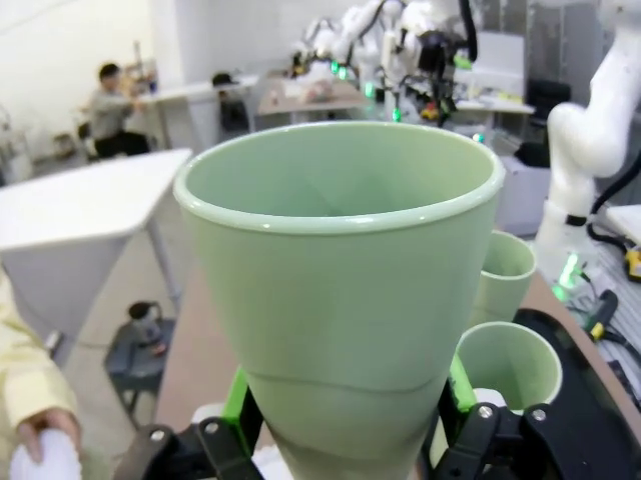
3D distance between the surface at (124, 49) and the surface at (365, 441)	4823 mm
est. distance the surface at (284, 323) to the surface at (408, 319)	25 mm
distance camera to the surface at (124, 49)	3516 mm
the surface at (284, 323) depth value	73 mm
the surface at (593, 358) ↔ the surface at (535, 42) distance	4092 mm
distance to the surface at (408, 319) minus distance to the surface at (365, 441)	-25 mm
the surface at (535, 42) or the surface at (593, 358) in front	the surface at (593, 358)
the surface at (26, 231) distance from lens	825 mm
